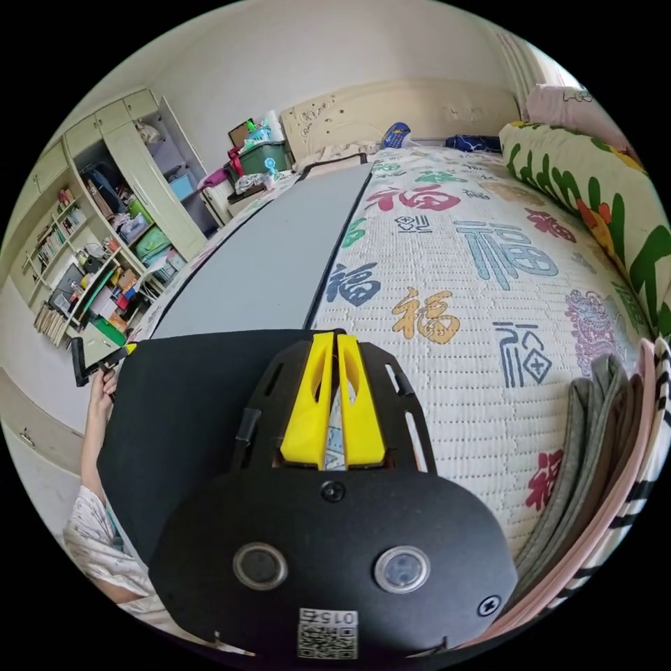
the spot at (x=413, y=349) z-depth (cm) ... 24.8
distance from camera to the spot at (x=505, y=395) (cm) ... 17.6
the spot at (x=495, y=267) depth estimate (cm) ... 27.5
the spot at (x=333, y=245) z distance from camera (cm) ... 43.9
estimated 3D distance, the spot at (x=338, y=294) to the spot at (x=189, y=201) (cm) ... 436.8
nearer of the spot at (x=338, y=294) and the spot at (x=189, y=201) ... spot at (x=338, y=294)
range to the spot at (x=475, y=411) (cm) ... 18.1
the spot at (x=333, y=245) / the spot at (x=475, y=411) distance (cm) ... 43.3
